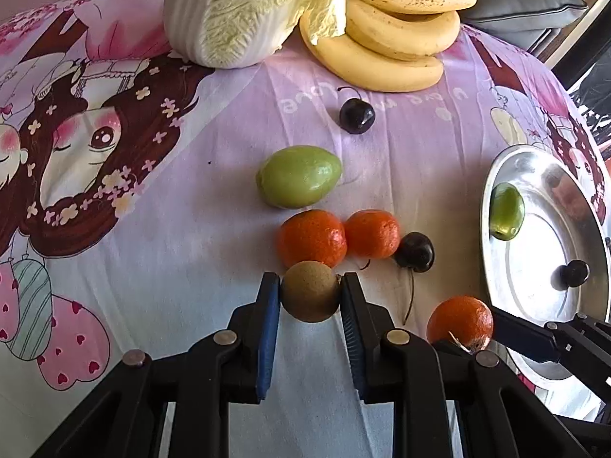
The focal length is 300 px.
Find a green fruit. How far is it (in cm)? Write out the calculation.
Pixel: (298, 176)
Endpoints: (256, 177), (340, 177)
Apparent size = 340 - 256 = 84 px
Actual size ~ 5.3 cm
Distance from the camera = focal length * actual size / apparent size = 300 * 5.3 / 84 = 18.9 cm
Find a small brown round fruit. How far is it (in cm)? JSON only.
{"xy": [311, 292], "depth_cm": 11.2}
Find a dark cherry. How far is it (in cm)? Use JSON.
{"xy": [414, 252], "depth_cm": 18.6}
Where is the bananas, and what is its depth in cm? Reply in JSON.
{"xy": [395, 17], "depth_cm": 22.2}
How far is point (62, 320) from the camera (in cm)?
13.4
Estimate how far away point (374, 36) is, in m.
0.215
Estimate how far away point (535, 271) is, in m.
0.221
